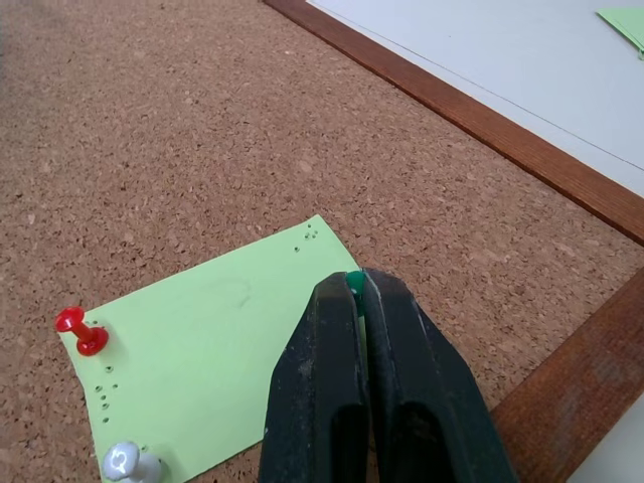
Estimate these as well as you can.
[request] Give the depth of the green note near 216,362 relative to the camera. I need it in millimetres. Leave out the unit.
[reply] 100
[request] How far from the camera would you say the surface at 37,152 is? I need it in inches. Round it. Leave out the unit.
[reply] 6
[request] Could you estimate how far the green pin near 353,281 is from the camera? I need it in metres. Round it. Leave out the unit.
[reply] 0.09
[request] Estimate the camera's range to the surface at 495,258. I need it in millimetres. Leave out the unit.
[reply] 117
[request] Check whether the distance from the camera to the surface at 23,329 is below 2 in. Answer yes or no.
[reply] no
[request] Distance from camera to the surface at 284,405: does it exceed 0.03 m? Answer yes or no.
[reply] yes
